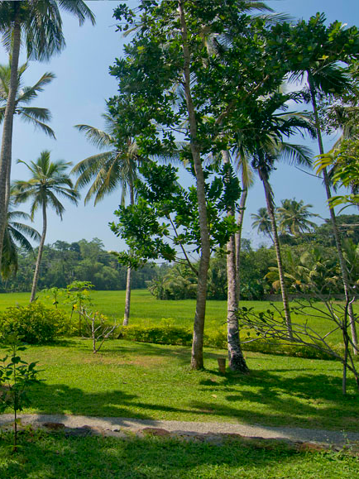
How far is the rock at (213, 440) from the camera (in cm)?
498.0
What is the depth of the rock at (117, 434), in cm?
515.6
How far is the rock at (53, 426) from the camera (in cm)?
529.7
